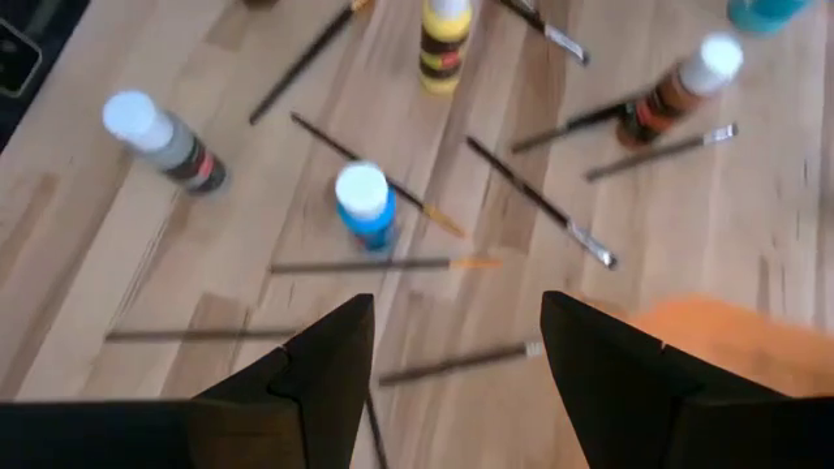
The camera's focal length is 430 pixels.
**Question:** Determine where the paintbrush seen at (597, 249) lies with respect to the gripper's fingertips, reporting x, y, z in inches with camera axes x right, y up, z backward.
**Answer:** (4.7, 0.3, -8.4)

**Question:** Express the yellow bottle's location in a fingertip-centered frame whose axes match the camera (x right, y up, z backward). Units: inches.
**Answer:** (0.4, 6.2, -6.7)

